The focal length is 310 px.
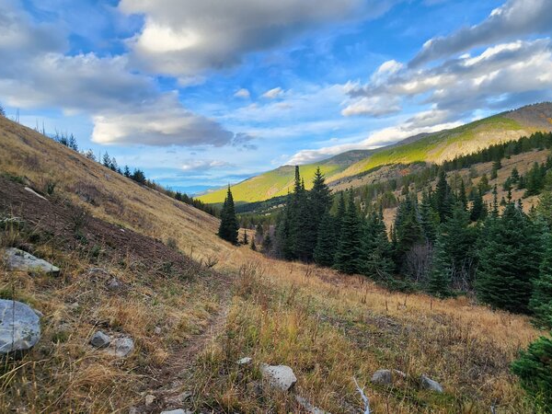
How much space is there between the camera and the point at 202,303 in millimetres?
7050

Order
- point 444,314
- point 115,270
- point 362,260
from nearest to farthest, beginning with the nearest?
point 115,270, point 444,314, point 362,260

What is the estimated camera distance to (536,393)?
5391 mm

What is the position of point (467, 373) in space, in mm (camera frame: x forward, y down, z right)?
(6349, 3371, 3858)

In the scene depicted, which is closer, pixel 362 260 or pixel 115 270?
pixel 115 270

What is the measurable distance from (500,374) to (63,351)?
7.97m

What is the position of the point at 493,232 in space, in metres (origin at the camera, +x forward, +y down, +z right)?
(28.52, 2.31, 19.62)

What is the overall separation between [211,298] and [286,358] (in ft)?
11.3

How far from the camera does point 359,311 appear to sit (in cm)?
1016

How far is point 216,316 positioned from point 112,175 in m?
59.3

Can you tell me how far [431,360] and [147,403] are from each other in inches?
231

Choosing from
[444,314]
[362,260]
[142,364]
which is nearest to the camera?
[142,364]

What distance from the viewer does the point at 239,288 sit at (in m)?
8.80

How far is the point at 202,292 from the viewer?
8065 millimetres

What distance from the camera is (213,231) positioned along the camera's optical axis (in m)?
57.3

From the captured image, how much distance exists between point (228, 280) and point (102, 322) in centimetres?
666

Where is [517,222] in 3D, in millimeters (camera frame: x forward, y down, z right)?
(23927, 1169, 18253)

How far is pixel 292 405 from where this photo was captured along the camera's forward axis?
11.6ft

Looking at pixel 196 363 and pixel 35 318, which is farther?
pixel 196 363

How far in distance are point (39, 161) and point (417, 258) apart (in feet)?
135

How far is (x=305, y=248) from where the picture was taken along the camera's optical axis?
45.8 meters

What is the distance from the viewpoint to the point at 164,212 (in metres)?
44.4

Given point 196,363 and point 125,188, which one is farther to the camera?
point 125,188
